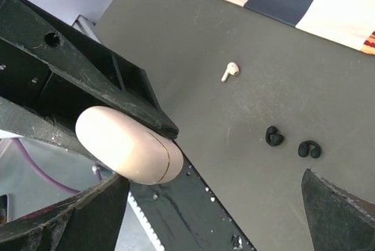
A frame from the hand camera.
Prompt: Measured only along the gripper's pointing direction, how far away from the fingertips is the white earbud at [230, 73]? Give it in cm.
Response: 26.8 cm

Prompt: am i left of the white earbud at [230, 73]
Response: yes

